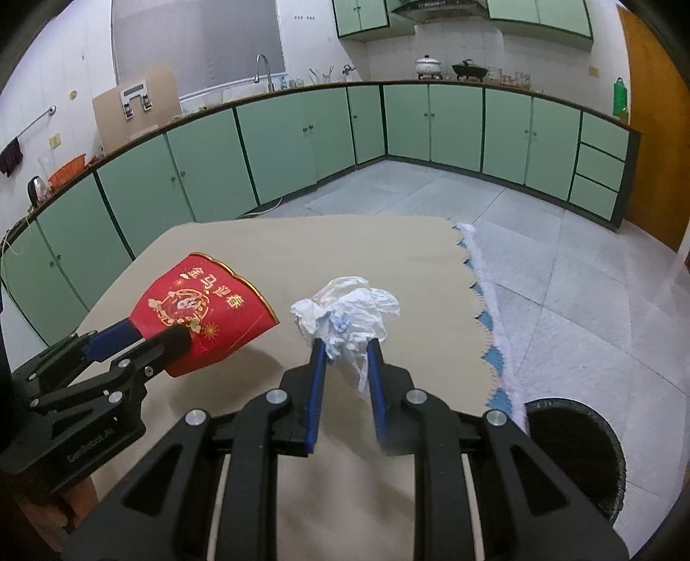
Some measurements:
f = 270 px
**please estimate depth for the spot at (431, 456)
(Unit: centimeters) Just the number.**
5.3

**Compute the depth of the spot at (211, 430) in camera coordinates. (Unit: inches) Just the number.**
2.5

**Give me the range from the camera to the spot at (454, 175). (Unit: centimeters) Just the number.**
181.6

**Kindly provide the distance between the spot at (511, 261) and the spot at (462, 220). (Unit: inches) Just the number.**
15.4

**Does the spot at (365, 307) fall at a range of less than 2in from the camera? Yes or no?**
No.

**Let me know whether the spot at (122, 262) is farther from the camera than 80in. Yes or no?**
No.

